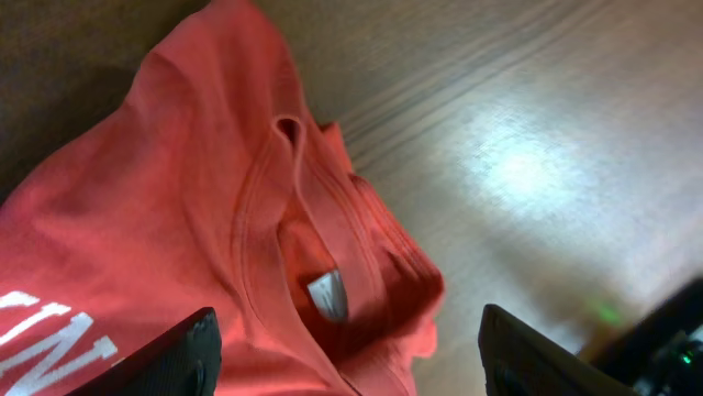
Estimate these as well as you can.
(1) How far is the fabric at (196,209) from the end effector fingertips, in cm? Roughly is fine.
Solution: 13
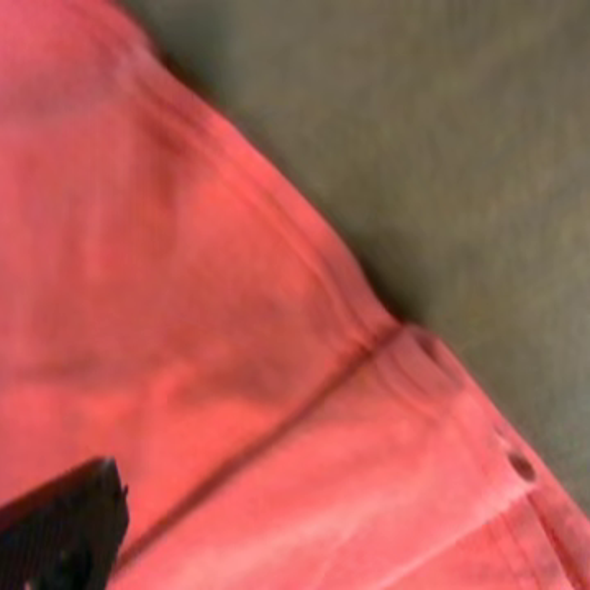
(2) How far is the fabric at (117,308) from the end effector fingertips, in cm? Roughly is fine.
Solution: 15
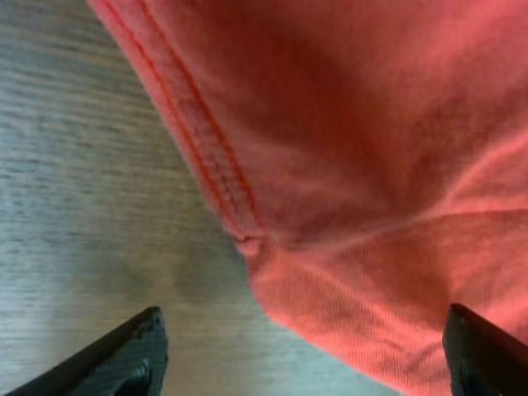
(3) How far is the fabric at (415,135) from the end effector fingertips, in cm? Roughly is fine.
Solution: 6
